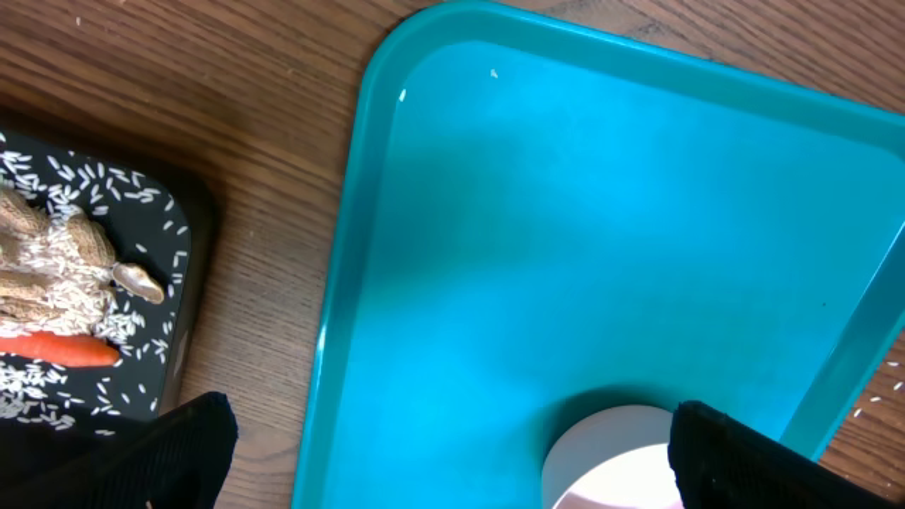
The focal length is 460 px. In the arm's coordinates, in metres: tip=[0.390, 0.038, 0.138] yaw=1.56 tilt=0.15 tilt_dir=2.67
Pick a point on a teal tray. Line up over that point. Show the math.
Teal tray: at (617, 245)
Where the gripper would land: (433, 233)
Offset right in the picture ≈ 0.095 m
Offset up in the picture ≈ -0.007 m
Picture right, in the arm's axes = (cos(yaw), sin(yaw)) = (cos(1.56), sin(1.56)) = (0.011, 1.000)
Picture up, in the arm's axes = (-sin(yaw), cos(yaw)) = (-1.000, 0.011)
Move = offset right × picture right + offset up × picture up = 0.095 × (0.011, 1.000) + (-0.007) × (-1.000, 0.011) = (0.008, 0.095) m
Target = tip + move = (0.390, 0.038) + (0.008, 0.095) = (0.398, 0.133) m
Length of the move = √(0.008² + 0.095²) = 0.095 m
Lined up to begin with (within 0.02 m)? 0.095 ≥ 0.02, so no
